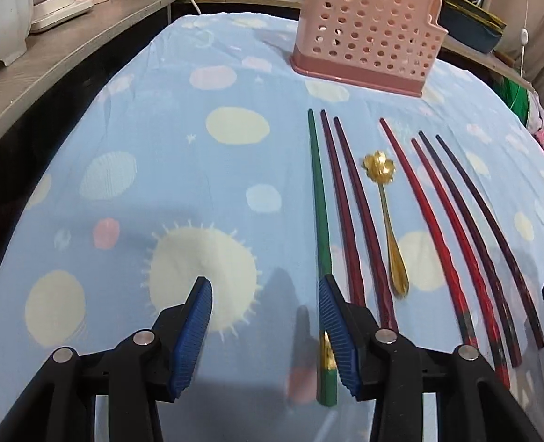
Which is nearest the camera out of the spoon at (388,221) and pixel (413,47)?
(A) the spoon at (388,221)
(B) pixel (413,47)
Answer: (A) the spoon at (388,221)
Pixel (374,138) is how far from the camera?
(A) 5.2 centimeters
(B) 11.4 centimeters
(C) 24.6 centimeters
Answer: (C) 24.6 centimeters
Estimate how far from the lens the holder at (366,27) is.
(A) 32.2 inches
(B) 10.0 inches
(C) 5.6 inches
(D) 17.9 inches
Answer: (B) 10.0 inches
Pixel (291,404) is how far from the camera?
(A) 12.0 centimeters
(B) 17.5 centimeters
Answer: (A) 12.0 centimeters
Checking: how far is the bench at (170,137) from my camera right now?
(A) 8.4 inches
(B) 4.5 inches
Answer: (A) 8.4 inches
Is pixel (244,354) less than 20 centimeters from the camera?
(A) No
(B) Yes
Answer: (B) Yes
